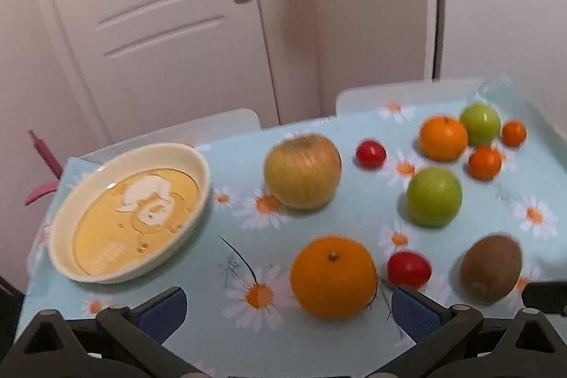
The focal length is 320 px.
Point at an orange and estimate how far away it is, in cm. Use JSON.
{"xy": [332, 276], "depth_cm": 20.8}
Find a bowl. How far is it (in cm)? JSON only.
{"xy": [132, 212], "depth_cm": 33.9}
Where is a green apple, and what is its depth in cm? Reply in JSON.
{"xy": [434, 191], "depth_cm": 25.5}
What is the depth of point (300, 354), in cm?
21.7
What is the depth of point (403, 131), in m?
0.389
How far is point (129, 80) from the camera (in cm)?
110.4
